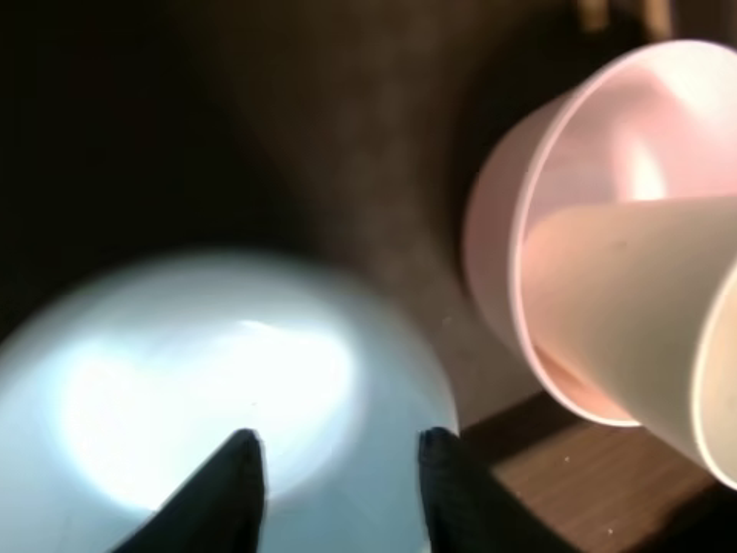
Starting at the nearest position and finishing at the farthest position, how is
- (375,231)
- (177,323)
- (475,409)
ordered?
(177,323) → (375,231) → (475,409)

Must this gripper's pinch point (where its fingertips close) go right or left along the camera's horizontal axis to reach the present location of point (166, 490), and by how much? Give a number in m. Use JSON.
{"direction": "left", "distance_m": 0.056}

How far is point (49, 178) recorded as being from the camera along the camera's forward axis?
0.432 ft

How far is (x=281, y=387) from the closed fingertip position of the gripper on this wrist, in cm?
7.1

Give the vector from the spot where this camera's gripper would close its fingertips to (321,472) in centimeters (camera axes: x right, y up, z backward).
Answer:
(-0.9, -3.4, -7.7)

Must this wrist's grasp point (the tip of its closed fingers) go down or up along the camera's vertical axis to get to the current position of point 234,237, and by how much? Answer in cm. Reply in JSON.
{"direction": "up", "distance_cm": 4.6}

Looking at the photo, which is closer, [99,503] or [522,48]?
[99,503]

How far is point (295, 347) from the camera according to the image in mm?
164

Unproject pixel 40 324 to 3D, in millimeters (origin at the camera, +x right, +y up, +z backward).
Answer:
(-95, -14, -137)

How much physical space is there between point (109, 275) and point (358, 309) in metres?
0.08

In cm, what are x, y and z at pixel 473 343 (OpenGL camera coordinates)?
(4.0, -2.6, -19.5)

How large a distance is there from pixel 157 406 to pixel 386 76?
0.13m

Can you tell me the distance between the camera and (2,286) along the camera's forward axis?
132mm

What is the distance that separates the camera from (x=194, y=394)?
15.1 centimetres

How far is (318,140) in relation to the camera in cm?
15.8

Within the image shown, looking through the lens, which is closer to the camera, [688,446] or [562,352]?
[688,446]

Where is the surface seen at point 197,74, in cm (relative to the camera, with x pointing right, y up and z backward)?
(-5.0, 5.9, -14.1)

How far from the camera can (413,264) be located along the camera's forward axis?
0.18 metres

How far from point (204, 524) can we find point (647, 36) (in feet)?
0.73

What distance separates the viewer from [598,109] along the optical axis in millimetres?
176

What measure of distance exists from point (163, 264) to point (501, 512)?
0.391 ft

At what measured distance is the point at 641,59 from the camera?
0.14 m

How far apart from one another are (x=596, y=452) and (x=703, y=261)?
145 millimetres

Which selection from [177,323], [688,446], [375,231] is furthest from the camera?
[375,231]

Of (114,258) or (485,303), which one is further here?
(485,303)

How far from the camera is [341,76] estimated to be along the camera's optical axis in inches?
6.17

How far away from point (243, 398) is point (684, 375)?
0.12m
